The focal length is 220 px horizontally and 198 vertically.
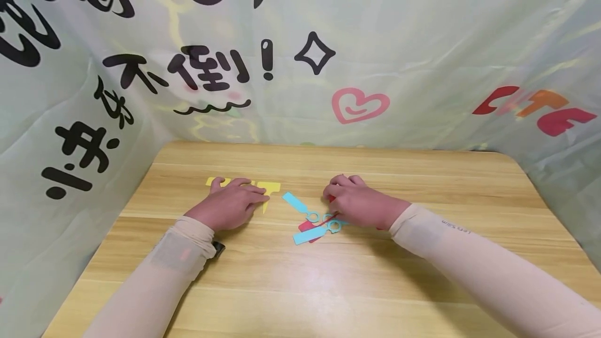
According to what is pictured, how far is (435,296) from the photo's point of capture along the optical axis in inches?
15.68

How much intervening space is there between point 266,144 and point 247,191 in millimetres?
238

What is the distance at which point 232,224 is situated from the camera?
0.411m

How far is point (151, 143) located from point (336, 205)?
520 mm

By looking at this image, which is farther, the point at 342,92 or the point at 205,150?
the point at 205,150

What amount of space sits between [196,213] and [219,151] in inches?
11.07

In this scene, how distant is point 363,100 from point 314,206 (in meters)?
0.282

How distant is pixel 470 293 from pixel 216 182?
476mm

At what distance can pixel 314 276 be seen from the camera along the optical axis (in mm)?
423

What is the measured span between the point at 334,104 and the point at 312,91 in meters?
0.059

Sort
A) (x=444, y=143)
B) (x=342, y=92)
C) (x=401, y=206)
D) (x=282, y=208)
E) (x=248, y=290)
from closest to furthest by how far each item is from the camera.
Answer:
(x=401, y=206)
(x=248, y=290)
(x=342, y=92)
(x=282, y=208)
(x=444, y=143)

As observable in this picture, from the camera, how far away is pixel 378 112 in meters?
0.497

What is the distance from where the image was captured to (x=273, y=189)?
546 mm

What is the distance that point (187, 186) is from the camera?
552 mm

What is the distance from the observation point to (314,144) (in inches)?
25.34

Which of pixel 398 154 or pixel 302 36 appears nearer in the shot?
pixel 302 36

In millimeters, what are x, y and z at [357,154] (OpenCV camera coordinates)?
(173, -45, 626)

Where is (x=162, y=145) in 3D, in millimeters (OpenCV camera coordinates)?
(-386, -73, 631)

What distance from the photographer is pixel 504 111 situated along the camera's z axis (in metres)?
0.495

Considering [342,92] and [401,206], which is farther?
[342,92]

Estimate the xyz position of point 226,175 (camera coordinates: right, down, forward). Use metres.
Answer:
(-0.180, 0.019, 0.568)

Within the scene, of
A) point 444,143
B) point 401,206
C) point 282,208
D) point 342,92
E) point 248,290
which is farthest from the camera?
point 444,143

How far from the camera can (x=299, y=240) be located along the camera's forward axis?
1.521 ft
